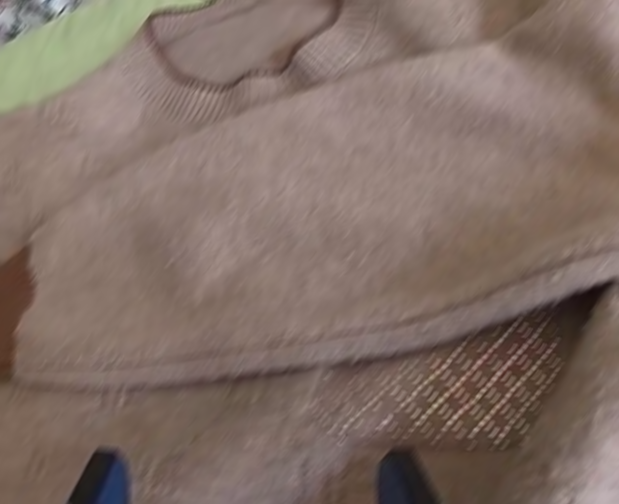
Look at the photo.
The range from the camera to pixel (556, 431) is 0.134 m.
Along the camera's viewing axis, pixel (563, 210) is 0.186 m out.
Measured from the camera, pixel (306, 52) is 0.286 m away.
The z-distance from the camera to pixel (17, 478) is 0.211 m.
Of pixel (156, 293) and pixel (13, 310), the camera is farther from pixel (13, 310).
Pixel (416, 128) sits 0.234 m from the camera.
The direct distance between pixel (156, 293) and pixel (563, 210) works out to 0.164 m.
